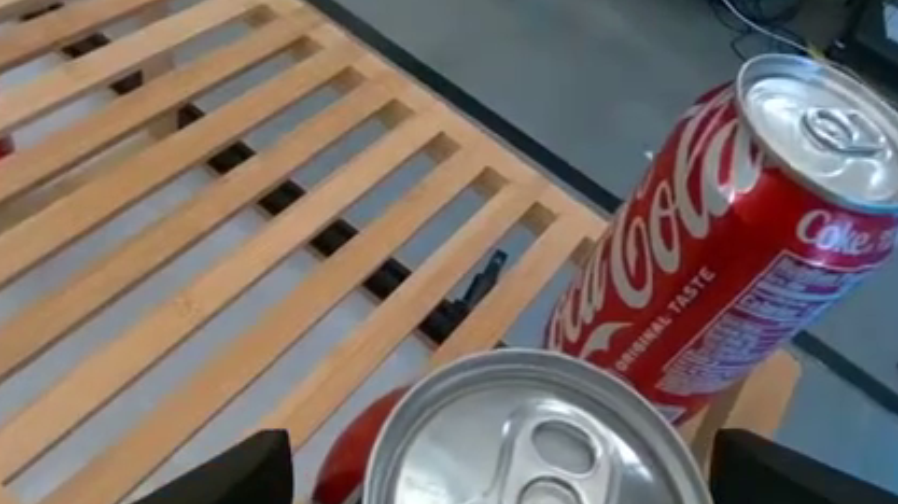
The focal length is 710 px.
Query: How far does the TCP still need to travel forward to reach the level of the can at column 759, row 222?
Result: About 2.9 in, forward only.
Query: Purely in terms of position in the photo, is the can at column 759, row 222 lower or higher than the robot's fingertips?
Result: In the photo, the can at column 759, row 222 appears higher than the robot's fingertips.
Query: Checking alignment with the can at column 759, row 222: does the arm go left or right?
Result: Going by the photo, right.
